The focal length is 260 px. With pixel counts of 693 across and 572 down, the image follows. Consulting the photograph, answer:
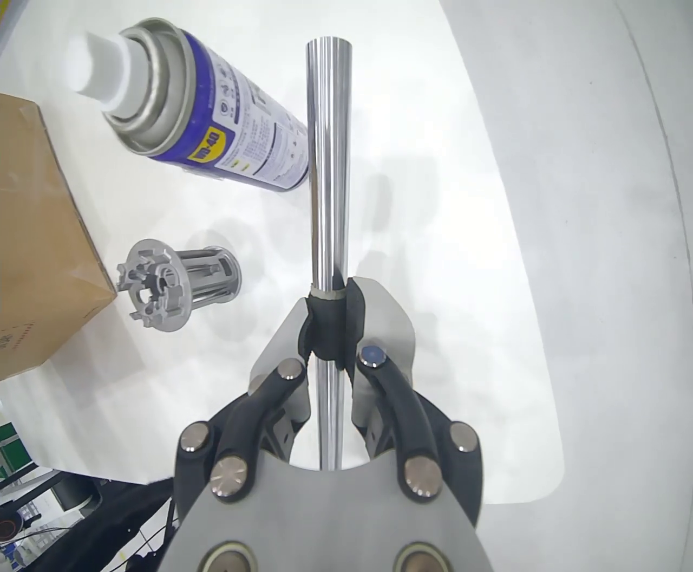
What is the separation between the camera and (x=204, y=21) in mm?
165

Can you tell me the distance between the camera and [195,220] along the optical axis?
210 mm

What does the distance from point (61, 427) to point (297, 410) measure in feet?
1.950

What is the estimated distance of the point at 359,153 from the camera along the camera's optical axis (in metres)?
0.154

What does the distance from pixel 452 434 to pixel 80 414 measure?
534mm

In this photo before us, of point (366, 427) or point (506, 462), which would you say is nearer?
point (366, 427)

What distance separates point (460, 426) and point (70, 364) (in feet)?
1.617

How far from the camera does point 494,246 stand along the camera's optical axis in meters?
0.141

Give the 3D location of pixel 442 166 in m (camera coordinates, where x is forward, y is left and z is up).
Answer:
(0.140, -0.058, 0.069)

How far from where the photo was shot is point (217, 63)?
0.286ft

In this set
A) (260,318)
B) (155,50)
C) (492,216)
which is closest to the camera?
(155,50)

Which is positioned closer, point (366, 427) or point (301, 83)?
point (366, 427)

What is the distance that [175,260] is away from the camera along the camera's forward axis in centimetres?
15.4

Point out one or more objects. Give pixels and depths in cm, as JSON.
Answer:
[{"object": "chrome rod", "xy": [326, 162], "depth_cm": 9.8}, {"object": "spray can", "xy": [217, 125], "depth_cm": 9.2}]

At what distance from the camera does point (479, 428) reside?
16.9 centimetres

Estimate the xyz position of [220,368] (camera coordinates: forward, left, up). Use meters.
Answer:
(0.242, 0.109, -0.070)

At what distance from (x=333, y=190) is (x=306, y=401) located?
78 millimetres

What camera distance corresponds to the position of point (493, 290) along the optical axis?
147mm
